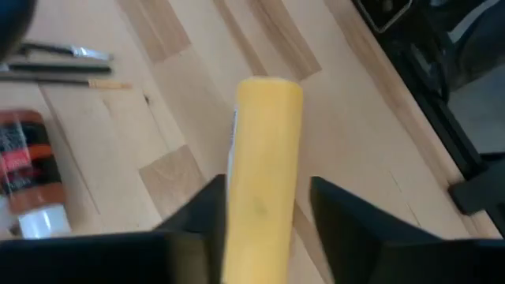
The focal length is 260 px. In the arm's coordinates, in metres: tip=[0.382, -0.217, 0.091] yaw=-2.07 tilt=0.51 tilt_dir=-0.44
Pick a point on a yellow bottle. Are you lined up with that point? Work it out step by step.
Yellow bottle: pixel (262, 169)
Where the gripper would land: (273, 187)
Error right in the picture ≈ -0.008 m
Error up in the picture ≈ 0.012 m
Picture right, in the arm's axes = (cos(yaw), sin(yaw)) = (cos(-2.07), sin(-2.07)) = (-0.479, -0.878)
Picture up, in the arm's axes = (-sin(yaw), cos(yaw)) = (0.878, -0.479)
Move = error right * picture right + error up * picture up = -0.008 * (-0.479, -0.878) + 0.012 * (0.878, -0.479) = (0.014, 0.001) m
New position = tip + move = (0.382, -0.217) + (0.014, 0.001) = (0.396, -0.216) m
Distance to move = sqrt(0.014^2 + 0.001^2) = 0.014 m
Lined up (within 0.02 m)? 0.014 < 0.02, so yes
